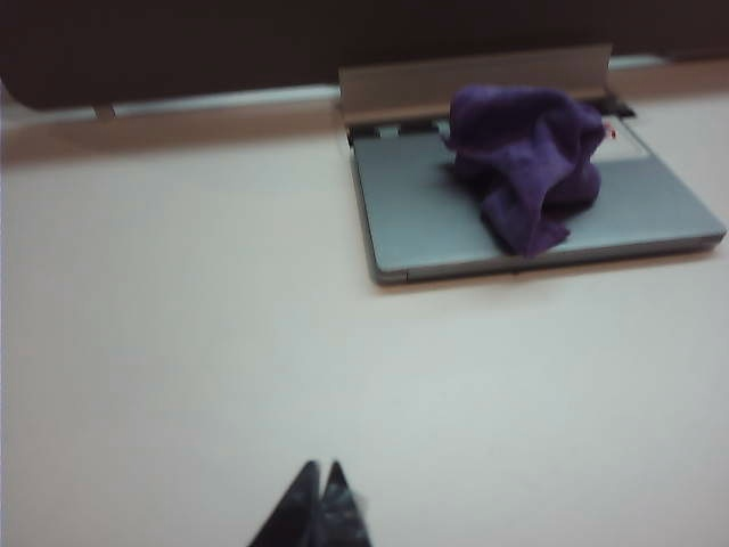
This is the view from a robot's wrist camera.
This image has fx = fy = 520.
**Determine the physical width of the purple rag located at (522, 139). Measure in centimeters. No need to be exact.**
14 cm

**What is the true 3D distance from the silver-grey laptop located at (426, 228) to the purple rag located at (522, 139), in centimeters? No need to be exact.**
12 cm

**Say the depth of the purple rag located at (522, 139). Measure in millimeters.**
478 mm

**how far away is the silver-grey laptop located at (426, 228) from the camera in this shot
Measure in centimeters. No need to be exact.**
49 cm

